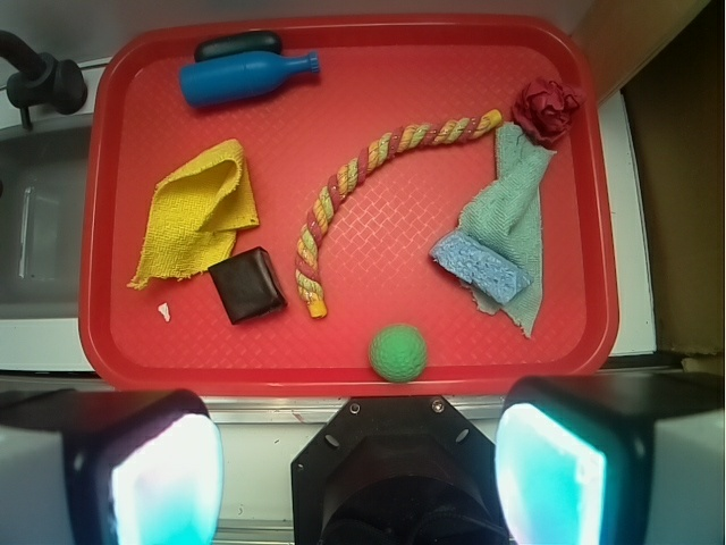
The dimpled mint-green ball — depth (inches)?
9.8 inches
Find the true width of the dimpled mint-green ball. Give it in inches.
1.5 inches
How far do you reckon the dimpled mint-green ball at (397,353) is from the red plastic tray at (115,170) (inches)?
10.6 inches
